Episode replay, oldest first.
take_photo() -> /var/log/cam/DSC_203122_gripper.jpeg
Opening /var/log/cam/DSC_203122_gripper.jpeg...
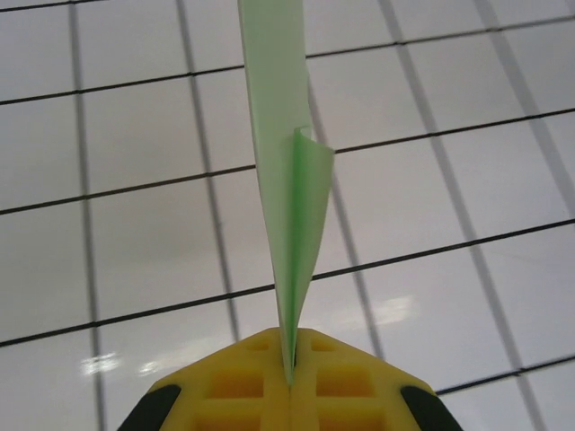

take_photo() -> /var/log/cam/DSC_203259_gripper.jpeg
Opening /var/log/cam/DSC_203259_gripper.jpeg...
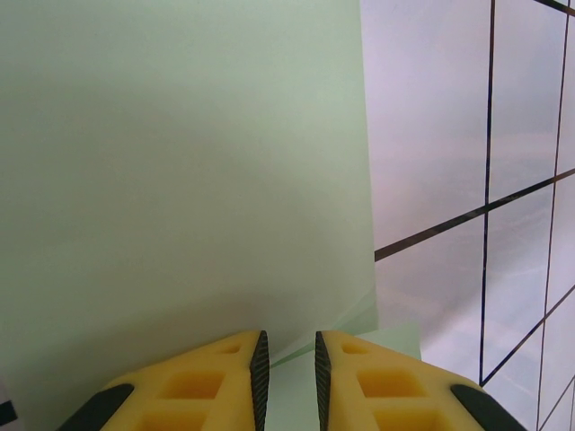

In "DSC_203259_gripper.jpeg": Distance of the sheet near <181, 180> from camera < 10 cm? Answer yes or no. Yes
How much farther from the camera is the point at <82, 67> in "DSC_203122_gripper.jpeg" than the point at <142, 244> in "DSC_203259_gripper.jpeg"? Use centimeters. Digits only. 24.3
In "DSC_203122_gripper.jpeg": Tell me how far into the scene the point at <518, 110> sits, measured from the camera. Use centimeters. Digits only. 32.5
